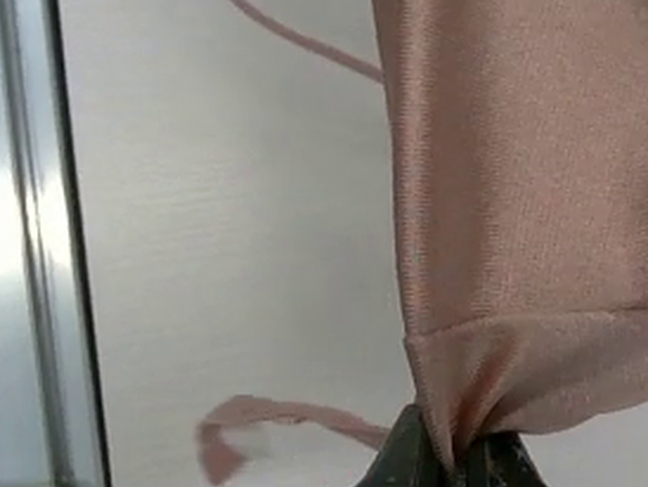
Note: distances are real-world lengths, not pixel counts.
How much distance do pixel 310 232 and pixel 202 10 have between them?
0.106 m

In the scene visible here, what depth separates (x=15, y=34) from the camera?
0.412 m

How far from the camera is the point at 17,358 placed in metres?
0.399

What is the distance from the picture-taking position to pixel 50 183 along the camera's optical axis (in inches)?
16.04

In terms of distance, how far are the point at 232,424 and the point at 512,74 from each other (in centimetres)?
30.4

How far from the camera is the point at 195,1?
42.0 cm

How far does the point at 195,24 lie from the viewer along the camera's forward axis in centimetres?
41.9

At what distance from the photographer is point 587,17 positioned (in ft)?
0.406

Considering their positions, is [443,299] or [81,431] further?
[81,431]

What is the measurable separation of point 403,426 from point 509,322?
0.023 meters

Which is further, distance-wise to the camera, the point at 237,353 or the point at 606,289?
the point at 237,353

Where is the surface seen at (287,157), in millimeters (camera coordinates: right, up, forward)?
(-15, 37, 417)

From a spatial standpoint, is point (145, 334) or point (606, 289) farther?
point (145, 334)

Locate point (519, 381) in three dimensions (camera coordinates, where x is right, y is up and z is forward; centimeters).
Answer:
(2.7, -1.9, 12.4)

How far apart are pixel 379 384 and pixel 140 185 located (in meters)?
0.132

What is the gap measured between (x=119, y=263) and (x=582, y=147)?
30.8cm

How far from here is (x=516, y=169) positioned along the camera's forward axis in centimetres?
12.4

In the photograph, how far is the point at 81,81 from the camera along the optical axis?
0.413 meters

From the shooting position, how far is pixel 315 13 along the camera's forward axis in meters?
0.423

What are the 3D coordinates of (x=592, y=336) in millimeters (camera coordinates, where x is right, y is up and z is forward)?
(37, -13, 124)
